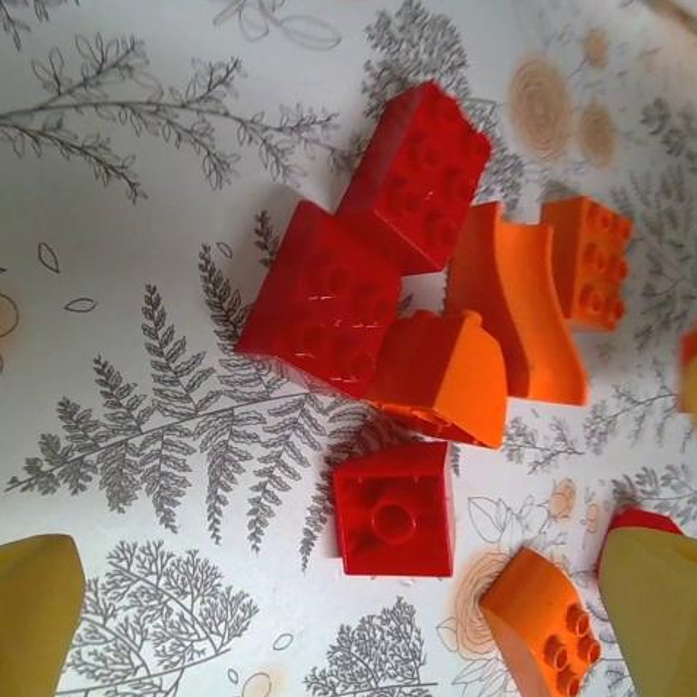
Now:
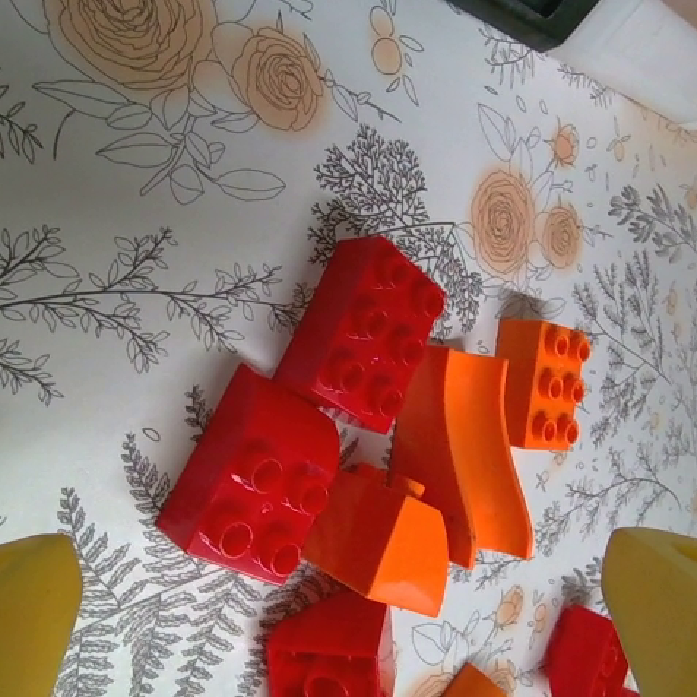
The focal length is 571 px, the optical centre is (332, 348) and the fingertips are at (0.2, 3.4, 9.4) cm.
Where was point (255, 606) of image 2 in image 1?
[320, 441]
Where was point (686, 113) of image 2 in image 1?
out of view
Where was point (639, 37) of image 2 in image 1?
out of view
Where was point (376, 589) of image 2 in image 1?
[440, 401]
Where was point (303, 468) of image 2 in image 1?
[369, 285]
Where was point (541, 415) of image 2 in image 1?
[587, 287]
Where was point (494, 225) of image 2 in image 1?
[532, 113]
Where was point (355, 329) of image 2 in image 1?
[412, 161]
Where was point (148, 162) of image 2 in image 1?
out of view
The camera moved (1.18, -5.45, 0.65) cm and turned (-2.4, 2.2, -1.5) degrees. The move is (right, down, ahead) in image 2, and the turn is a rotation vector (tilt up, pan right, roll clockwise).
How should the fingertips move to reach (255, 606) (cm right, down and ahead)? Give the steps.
Same point in image 1: (320, 441)
Lens distortion: small
Without the rotation = (320, 441) rotated by (2.4, -2.2, 1.5) degrees = (296, 416)
Parallax in y = 416 - 606 = -190 px
Pixels from centre = 416 - 348 = 68 px
Depth = (focal length * move down - pixels from centre * move ahead) / parallax = (571 * (-5.45) - 68 * 0.65) / (-190) = (-3111.95 - 44.2) / (-190) = -3156.15 / (-190) = 16.6 cm
Right of the camera = (x - centre x) * depth / focal length = (255 - 332) * 16.6 / 571 = -2.2 cm
Down from the camera = (y - centre y) * depth / focal length = (606 - 348) * 16.6 / 571 = 7.5 cm
From the fingertips = (right, down, depth) - fingertips = (-2.2, 7.5, 16.6) - (0.2, 3.4, 9.4) = (-2.4, 4.1, 7.2) cm
Would the fingertips close on that exact spot? no
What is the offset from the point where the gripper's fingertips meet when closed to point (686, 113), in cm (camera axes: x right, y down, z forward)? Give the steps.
Same point in image 1: out of view, so can't triangulate
Depth by eye: about 24.2 cm
Right of the camera: about 15.2 cm
Down from the camera: about -10.1 cm
From the fingertips = (right, down, depth) - fingertips = (15.2, -10.1, 24.2) - (0.2, 3.4, 9.4) = (15.0, -13.5, 14.8) cm
Would the fingertips close on that exact spot? no
